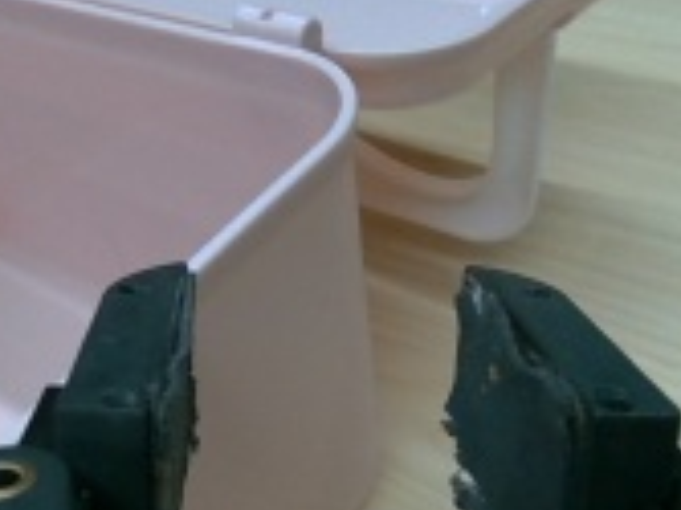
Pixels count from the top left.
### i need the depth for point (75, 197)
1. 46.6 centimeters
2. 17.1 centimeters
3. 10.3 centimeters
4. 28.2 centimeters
4.

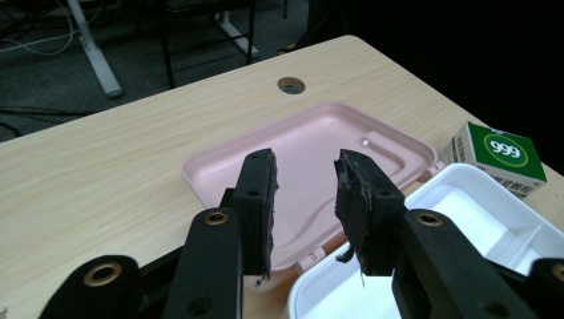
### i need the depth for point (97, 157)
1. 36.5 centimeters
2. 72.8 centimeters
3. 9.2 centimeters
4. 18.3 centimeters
1.

